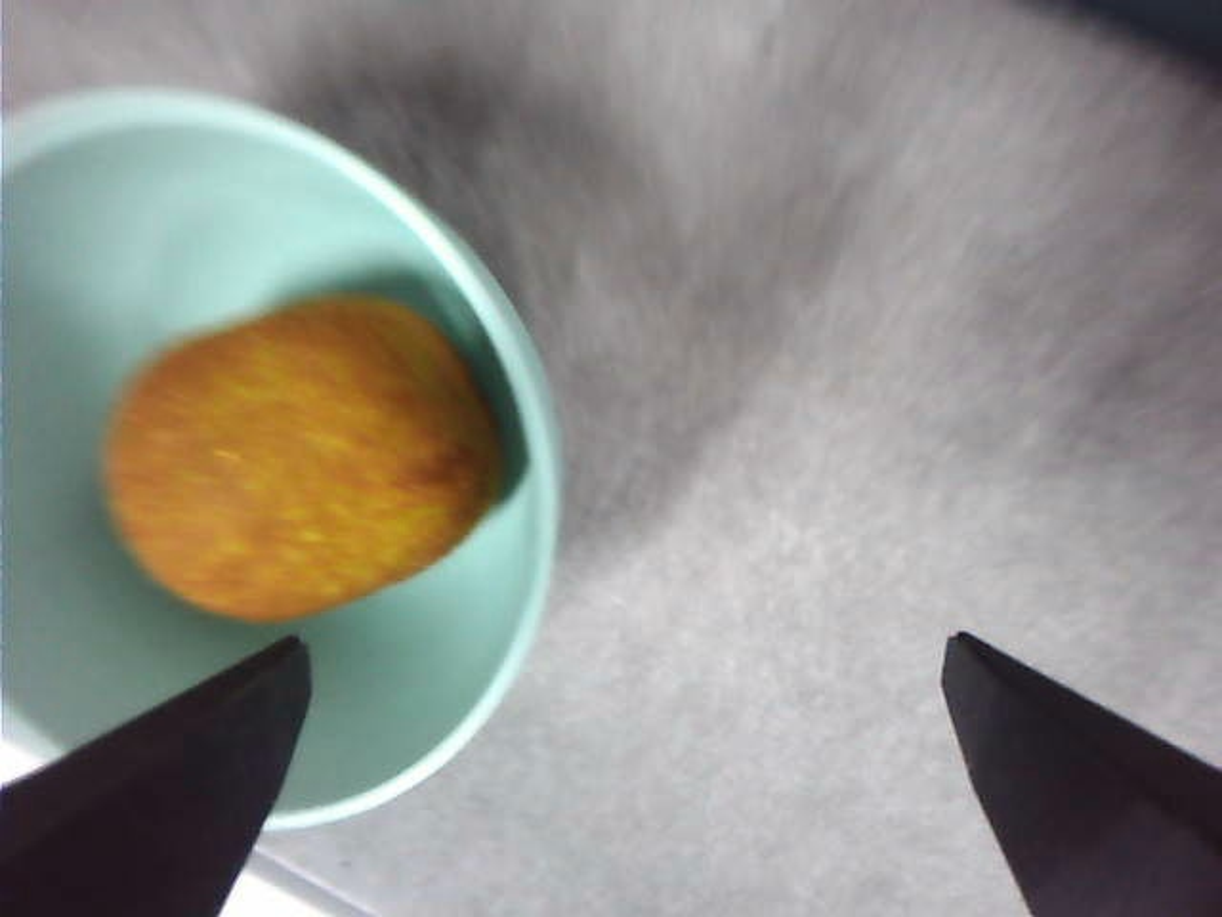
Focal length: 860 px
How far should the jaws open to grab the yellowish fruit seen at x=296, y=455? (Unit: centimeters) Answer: 6.8 cm.
